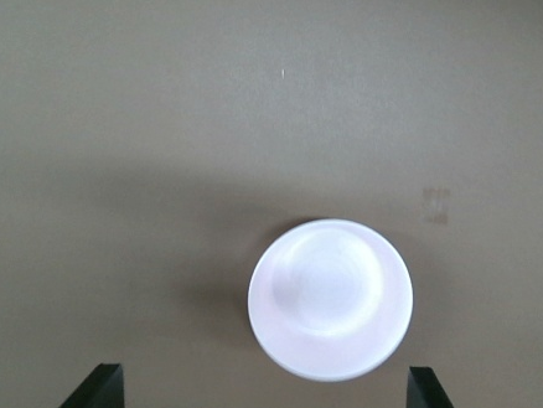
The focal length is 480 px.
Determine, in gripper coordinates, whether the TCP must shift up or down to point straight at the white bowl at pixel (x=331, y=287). Move down.
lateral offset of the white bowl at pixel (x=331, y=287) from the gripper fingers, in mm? Close to 38 millimeters right.
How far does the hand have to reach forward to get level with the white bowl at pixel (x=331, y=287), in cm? 23.0 centimeters or so.
